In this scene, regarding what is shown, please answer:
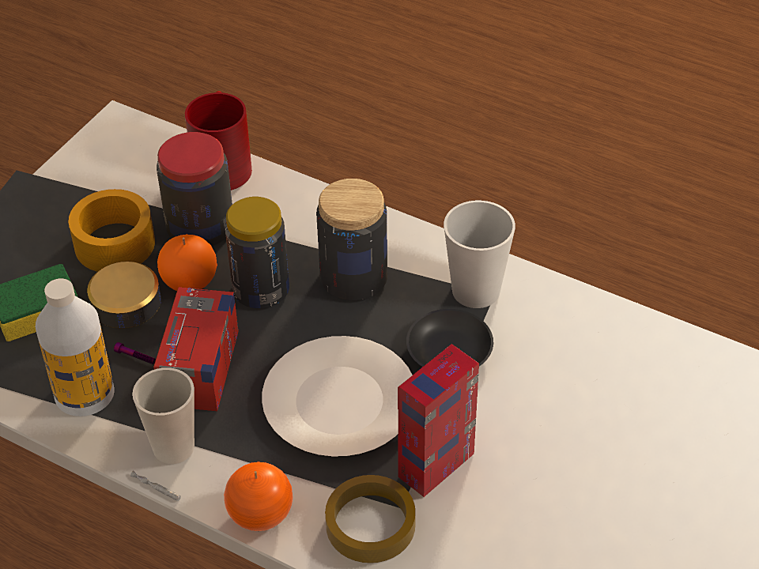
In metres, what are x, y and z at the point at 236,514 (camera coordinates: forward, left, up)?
(1.552, 0.148, -0.240)

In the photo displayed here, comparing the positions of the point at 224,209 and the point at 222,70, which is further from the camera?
the point at 222,70

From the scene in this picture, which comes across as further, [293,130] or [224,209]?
[293,130]

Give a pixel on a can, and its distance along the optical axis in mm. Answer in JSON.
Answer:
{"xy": [124, 294], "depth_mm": 1777}

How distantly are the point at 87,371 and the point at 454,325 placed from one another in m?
0.43

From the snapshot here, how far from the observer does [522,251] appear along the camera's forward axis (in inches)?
118.92

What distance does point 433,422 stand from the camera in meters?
1.53

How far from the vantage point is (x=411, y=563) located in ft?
5.11

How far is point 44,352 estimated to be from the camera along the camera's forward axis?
1.63 m

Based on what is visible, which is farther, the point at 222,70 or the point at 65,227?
the point at 222,70

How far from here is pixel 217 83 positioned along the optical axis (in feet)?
11.16

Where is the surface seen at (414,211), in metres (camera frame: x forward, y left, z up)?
(3.105, -0.073, 0.152)

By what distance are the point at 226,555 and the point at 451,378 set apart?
3.688 feet

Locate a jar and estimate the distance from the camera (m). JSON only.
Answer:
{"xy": [257, 252], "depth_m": 1.728}

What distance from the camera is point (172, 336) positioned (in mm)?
1683

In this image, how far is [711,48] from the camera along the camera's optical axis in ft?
11.37

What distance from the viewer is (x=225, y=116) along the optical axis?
1953 millimetres

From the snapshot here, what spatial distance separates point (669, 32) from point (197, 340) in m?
2.14

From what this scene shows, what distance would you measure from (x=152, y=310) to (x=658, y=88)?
1.88m
